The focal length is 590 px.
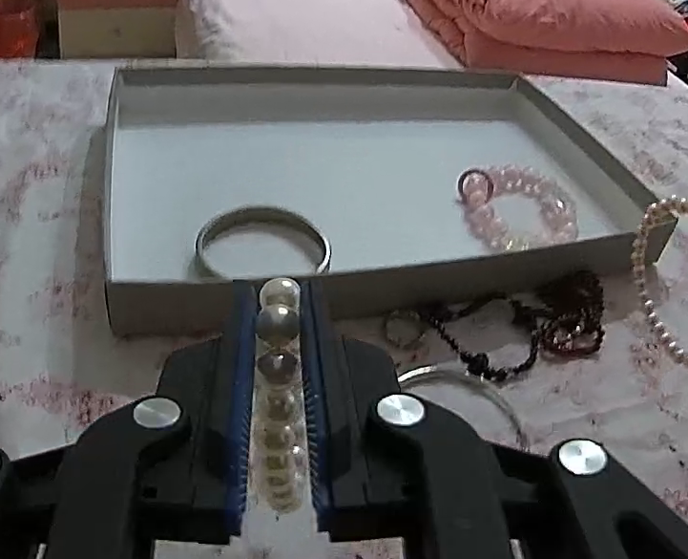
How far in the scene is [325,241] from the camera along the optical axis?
30.3 cm

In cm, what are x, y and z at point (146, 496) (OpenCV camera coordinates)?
(-2.4, 2.9, 7.1)

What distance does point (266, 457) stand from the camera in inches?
4.66

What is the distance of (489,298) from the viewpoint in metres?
0.304

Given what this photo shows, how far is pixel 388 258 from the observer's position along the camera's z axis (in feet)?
1.051

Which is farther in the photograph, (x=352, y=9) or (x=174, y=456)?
(x=352, y=9)

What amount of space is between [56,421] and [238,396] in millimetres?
161

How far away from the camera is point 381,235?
1.091 ft

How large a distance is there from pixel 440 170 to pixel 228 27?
1103 mm

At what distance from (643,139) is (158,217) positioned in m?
0.438

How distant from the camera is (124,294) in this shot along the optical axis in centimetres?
23.0

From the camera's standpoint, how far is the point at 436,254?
32.9 cm

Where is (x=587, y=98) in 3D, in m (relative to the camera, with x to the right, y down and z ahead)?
(0.250, -0.169, 0.539)

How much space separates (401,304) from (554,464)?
21.2cm

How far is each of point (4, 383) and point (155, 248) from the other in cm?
10.8

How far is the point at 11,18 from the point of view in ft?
5.255

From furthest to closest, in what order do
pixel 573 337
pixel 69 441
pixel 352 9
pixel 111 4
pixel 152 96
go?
pixel 111 4
pixel 352 9
pixel 152 96
pixel 573 337
pixel 69 441

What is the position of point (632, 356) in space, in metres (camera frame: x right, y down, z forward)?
(0.155, 0.048, 0.291)

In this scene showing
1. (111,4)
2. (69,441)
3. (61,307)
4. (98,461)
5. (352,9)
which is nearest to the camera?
(98,461)

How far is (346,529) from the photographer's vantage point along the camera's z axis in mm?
73

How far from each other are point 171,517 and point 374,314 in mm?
218

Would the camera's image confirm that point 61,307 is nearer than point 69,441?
No
